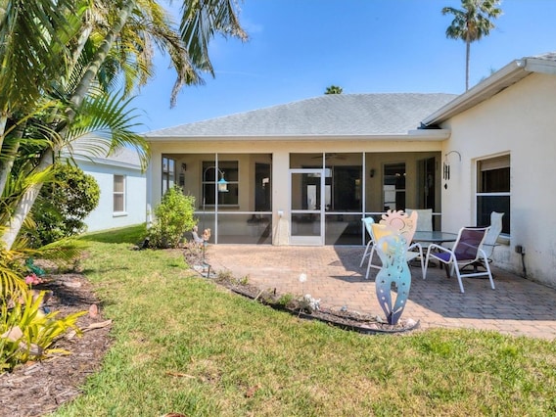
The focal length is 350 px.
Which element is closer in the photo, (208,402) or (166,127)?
(208,402)

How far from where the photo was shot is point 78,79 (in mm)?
4760

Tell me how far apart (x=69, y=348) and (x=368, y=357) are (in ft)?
9.93

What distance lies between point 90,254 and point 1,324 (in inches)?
235

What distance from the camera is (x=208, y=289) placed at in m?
5.94

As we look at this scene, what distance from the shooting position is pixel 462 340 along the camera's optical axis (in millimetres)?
3811

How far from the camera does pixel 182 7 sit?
6.06 metres

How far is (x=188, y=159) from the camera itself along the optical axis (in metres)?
12.2

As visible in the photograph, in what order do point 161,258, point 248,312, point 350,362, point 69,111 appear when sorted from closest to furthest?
point 350,362
point 69,111
point 248,312
point 161,258

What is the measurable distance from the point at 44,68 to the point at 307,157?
9.08m

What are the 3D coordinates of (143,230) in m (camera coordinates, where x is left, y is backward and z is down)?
(5.73, -14.91, 0.94)

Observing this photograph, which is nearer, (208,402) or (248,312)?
(208,402)

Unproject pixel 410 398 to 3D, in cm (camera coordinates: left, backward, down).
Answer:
(-107, -274, 153)

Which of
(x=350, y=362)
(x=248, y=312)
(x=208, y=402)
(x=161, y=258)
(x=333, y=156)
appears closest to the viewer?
(x=208, y=402)

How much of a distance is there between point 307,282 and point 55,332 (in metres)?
4.21

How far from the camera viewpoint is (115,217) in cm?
1794

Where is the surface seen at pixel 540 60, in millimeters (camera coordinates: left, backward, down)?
(-4601, -5912, -2595)

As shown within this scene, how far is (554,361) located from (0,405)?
15.8 ft

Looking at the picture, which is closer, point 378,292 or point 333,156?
point 378,292

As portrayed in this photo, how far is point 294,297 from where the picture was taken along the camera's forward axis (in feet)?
17.7

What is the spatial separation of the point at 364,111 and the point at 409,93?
3.44 metres

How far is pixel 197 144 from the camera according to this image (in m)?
11.6

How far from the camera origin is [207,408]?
8.69 ft
